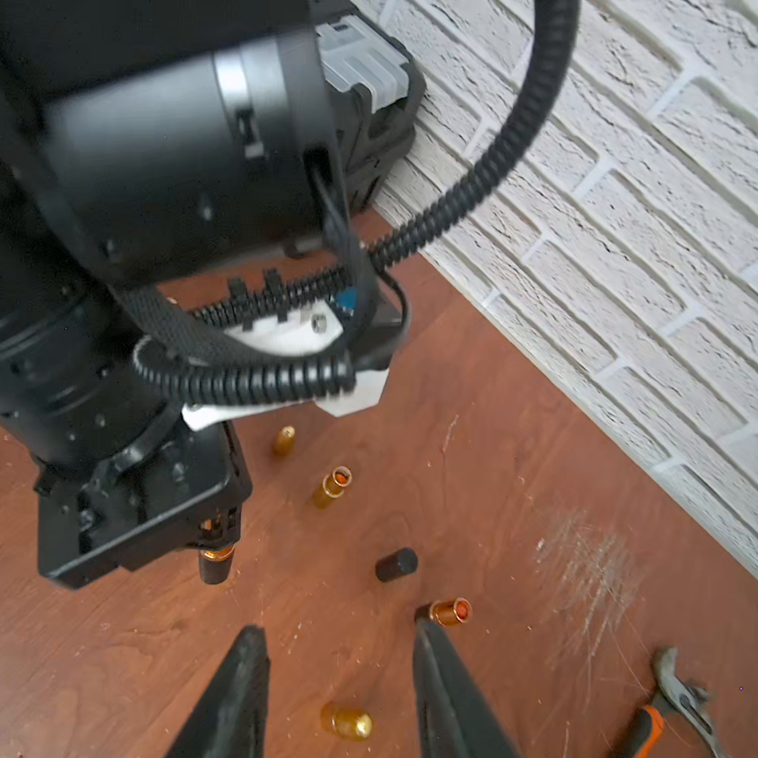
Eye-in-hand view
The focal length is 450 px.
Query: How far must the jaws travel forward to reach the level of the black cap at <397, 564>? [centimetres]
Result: 21.7 centimetres
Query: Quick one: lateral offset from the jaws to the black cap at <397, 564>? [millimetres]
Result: right: 37 millimetres
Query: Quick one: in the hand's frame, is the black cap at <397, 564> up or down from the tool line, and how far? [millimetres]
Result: down: 198 millimetres
